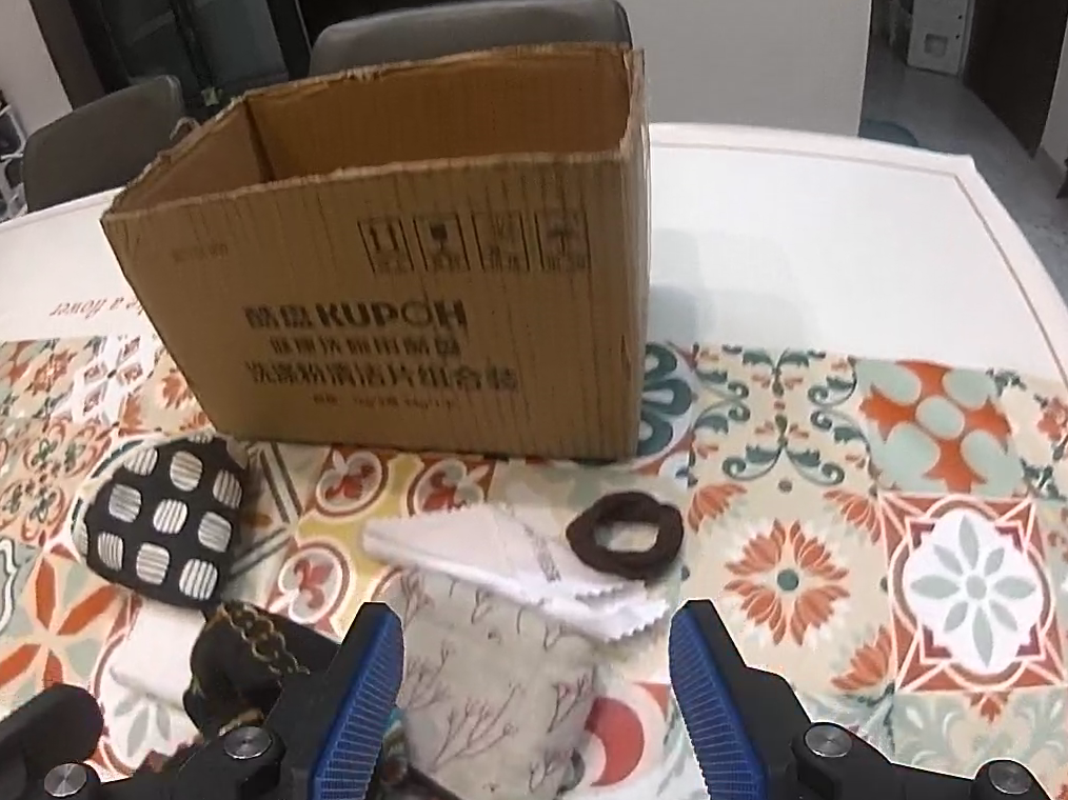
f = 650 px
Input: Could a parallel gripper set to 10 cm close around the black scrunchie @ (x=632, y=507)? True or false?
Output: true
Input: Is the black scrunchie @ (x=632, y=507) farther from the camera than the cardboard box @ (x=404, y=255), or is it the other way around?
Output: the black scrunchie
